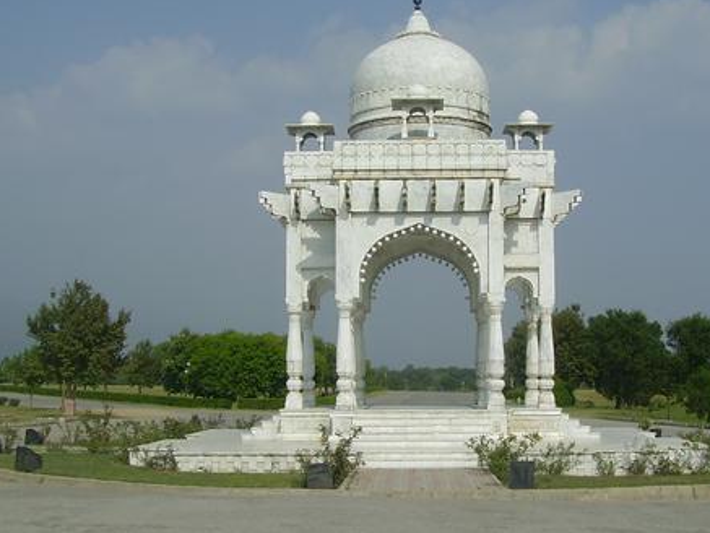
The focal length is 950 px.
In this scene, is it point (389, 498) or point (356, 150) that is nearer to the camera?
point (389, 498)

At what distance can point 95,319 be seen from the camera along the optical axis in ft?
155

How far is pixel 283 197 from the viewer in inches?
1033

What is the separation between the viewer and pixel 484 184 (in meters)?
23.7

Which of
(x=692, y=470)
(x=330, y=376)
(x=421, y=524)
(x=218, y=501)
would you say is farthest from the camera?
(x=330, y=376)

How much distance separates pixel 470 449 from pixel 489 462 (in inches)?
102

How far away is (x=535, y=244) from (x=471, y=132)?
4.29 meters

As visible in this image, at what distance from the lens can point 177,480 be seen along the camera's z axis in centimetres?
1703

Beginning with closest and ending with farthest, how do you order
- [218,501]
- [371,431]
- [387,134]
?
[218,501]
[371,431]
[387,134]

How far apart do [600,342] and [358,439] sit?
45.1 metres

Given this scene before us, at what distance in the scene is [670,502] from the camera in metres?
15.0

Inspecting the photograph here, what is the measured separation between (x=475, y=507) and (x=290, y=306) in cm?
1226

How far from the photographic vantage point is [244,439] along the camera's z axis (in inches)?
943

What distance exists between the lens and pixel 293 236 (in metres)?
26.2

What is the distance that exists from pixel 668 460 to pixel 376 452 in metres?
6.22

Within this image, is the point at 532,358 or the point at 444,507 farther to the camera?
the point at 532,358

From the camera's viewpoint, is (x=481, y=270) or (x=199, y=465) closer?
(x=199, y=465)

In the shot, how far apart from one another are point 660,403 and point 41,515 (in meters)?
54.6

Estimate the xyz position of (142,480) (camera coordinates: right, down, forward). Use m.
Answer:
(-3.80, 3.81, 16.96)

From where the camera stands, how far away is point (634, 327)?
62173 mm

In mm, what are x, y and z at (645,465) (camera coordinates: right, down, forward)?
(5711, 3906, 18329)

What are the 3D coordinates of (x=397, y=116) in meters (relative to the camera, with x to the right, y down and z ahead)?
(1.24, -4.40, 27.71)

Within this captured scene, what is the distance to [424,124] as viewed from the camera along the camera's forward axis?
2729cm
